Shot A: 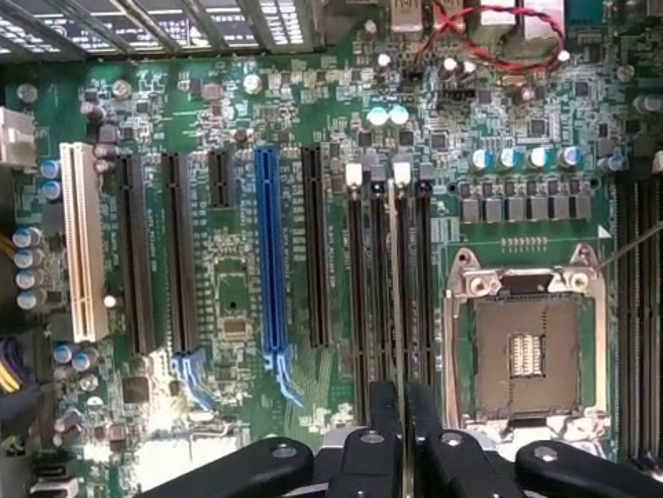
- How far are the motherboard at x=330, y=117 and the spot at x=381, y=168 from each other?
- About 3.8 centimetres, straight-line.
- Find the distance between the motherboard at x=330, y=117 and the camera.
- Somewhere near 24.8 centimetres.
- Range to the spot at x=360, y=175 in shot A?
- That's 23.1 centimetres.
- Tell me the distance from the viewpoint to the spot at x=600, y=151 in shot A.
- The spot at x=600, y=151 in shot A sits about 24.4 centimetres away.
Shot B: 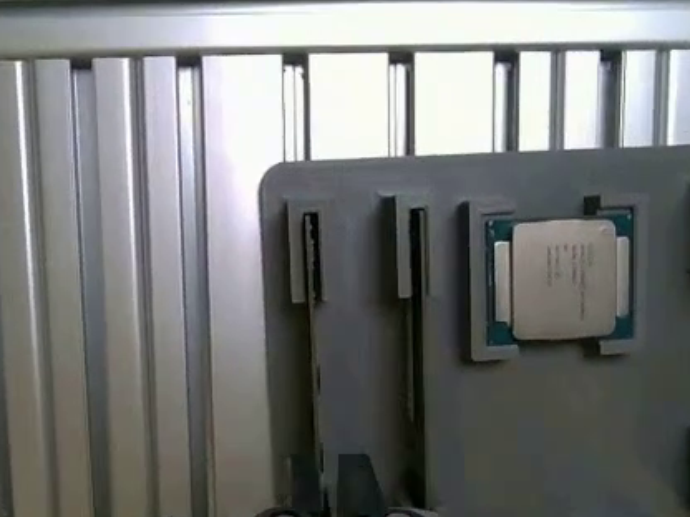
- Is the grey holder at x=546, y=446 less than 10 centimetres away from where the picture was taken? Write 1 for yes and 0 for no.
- 0
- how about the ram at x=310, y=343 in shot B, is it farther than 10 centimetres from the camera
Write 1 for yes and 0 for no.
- 1
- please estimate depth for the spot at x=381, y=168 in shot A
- I'd estimate 23.0 centimetres.
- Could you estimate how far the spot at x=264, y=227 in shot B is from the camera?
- The camera is 24.5 centimetres from the spot at x=264, y=227 in shot B.
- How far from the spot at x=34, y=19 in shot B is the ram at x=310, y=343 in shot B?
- About 15.9 centimetres.
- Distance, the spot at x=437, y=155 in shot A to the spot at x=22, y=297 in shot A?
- Approximately 19.6 centimetres.
